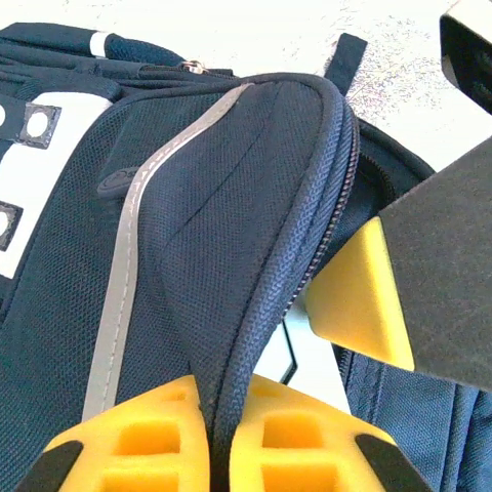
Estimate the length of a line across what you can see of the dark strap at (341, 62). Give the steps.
Real span ≈ 2.4 cm
Edges: (332, 58), (356, 68)
Span in pixels = √((356 − 332)² + (68 − 58)²) = 26 px
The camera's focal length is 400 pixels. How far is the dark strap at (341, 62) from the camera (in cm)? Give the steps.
Depth = focal length × real span / span in pixels = 400 × 2.4 / 26 = 36.9 cm
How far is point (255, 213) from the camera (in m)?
0.090
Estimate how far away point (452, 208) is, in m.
0.085
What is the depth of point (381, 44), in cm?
35.8
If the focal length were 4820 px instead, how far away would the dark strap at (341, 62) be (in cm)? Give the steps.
Depth = focal length × real span / span in pixels = 4820 × 2.4 / 26 = 444.9 cm
